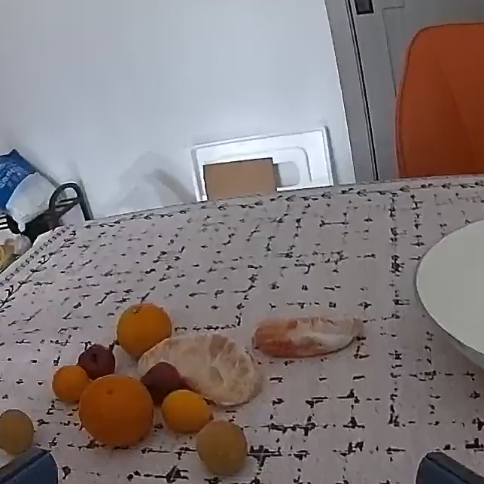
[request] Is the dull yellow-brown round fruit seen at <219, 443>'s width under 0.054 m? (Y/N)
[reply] Y
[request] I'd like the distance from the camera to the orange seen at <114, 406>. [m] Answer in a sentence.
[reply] The orange seen at <114, 406> has a depth from the camera of 0.292 m.
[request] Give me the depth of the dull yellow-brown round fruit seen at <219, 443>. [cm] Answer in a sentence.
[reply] Relative to the camera, the dull yellow-brown round fruit seen at <219, 443> sits at a depth of 26.6 cm.
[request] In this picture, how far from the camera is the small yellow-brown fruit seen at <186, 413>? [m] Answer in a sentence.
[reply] From where the picture was taken, the small yellow-brown fruit seen at <186, 413> is about 0.299 m away.
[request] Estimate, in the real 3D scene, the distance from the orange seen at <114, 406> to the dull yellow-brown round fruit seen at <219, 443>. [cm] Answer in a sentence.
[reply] Measured point to point, the orange seen at <114, 406> and the dull yellow-brown round fruit seen at <219, 443> are 6.4 cm apart.
